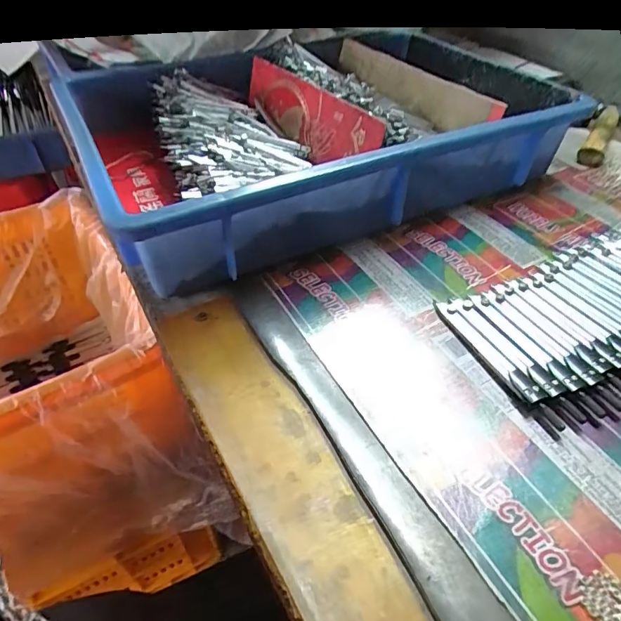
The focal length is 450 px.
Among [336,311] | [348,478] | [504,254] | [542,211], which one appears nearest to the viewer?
[348,478]

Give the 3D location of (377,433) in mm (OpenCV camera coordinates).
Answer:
(37, 68, 252)

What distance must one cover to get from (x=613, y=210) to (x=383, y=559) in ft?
1.257

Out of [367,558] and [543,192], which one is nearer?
[367,558]

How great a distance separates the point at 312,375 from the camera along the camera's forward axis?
0.281 m

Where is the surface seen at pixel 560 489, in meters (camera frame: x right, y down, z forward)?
(0.129, 0.093, 0.235)

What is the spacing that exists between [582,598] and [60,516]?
0.536 m

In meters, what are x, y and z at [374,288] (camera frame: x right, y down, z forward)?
(0.048, -0.017, 0.342)

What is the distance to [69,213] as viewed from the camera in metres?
0.619

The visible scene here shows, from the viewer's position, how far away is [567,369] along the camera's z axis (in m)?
0.276

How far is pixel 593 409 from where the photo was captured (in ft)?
0.859

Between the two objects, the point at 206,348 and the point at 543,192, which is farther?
the point at 543,192

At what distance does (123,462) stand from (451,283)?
1.349ft

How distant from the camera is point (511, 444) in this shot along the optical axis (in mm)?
252

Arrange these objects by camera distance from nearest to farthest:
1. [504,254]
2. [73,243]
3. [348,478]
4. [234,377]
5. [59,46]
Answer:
[348,478]
[234,377]
[504,254]
[59,46]
[73,243]

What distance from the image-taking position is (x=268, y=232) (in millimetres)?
326

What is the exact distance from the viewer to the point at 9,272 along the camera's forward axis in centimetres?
65.5

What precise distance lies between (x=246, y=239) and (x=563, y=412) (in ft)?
0.743

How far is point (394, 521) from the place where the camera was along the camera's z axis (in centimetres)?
21.7

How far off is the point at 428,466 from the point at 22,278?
2.170ft

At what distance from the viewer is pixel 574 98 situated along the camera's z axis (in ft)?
1.337

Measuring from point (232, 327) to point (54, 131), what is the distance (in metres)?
0.618

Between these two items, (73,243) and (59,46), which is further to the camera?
(73,243)
